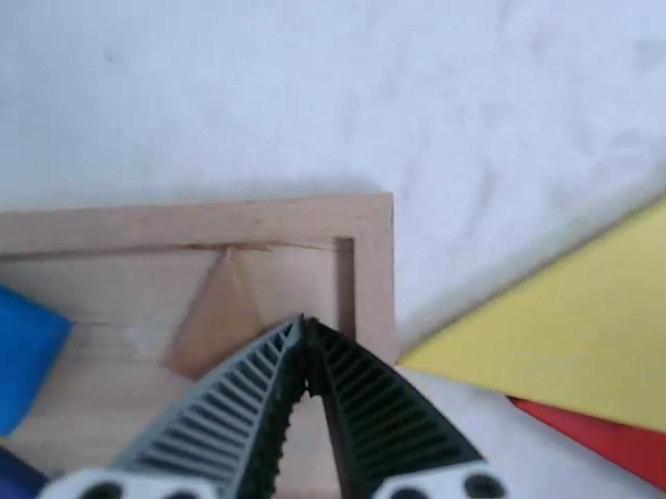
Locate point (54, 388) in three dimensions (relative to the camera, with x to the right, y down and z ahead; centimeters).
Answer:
(-7.2, 3.6, 12.2)

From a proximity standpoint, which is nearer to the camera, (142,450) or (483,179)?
(142,450)

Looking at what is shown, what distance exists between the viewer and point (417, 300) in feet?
0.390

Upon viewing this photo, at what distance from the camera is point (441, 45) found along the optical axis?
0.105m

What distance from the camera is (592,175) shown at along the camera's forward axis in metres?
0.112

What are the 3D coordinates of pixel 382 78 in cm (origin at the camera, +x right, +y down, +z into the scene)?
(1.1, -3.9, 10.6)

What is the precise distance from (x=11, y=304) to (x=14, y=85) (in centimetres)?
5.0

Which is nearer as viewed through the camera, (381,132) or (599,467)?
(381,132)

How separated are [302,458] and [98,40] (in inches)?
4.49

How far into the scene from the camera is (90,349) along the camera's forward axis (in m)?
0.120

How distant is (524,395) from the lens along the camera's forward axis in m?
0.112

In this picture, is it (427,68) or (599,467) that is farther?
(599,467)

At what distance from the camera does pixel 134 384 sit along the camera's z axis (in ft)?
0.400

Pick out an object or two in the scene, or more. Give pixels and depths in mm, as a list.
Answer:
- red triangle [604, 438]: 119 mm
- square wooden tray [369, 213]: 107 mm
- yellow triangle [562, 333]: 110 mm
- wood-coloured triangle [216, 313]: 117 mm

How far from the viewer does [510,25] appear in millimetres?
104

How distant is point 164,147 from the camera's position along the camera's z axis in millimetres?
109

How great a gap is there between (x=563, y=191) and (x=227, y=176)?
80mm

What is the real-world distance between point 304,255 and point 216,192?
0.084 ft
